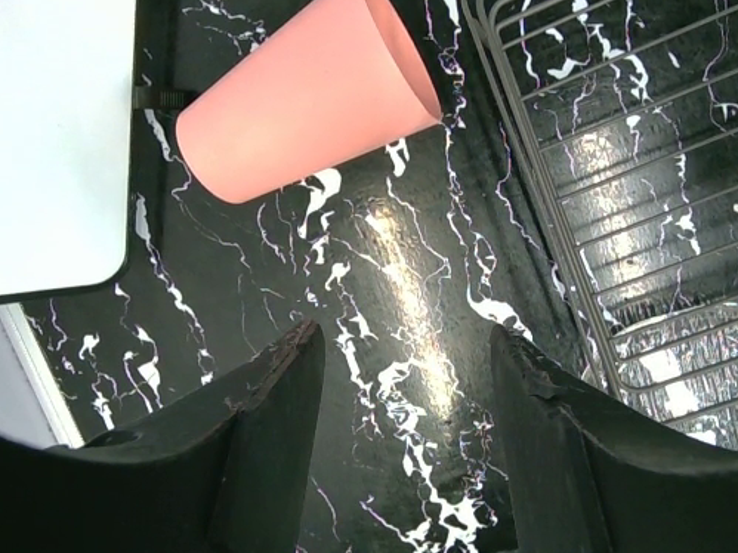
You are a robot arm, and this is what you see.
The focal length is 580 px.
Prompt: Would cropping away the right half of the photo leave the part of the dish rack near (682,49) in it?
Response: No.

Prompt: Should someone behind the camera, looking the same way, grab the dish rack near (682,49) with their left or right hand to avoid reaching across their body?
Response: Right.

